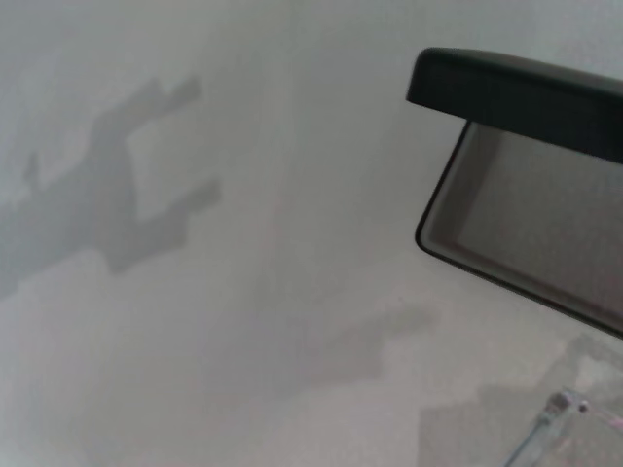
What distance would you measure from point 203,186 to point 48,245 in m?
0.13

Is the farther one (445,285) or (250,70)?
(250,70)

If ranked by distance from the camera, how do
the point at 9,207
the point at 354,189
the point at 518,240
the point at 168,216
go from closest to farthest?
the point at 518,240, the point at 354,189, the point at 168,216, the point at 9,207

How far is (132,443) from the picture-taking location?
31.8 centimetres

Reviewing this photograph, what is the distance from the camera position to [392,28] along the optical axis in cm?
29.0

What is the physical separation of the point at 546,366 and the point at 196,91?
0.24m

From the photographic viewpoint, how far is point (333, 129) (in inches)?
11.64

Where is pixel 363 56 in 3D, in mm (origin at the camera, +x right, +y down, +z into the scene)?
(23, -89, 295)

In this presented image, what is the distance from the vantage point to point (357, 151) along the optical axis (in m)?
0.29

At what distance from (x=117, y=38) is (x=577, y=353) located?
1.087 feet

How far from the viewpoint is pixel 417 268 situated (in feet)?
0.85

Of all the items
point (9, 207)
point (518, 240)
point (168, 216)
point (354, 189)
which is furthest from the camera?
point (9, 207)

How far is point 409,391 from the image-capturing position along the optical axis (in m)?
0.25

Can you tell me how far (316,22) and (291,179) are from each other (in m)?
0.09

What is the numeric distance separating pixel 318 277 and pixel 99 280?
0.490ft

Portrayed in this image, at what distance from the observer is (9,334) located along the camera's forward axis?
0.38 meters

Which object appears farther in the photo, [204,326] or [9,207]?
[9,207]

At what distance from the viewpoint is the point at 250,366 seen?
0.29 meters

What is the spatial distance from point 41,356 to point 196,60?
8.01 inches

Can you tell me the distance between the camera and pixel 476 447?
234mm

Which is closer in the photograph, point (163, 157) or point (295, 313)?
point (295, 313)

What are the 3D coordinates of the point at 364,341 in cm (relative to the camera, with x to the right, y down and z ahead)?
(2.1, 4.8, 26.5)

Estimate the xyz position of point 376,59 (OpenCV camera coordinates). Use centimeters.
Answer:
(2.9, -8.7, 29.1)
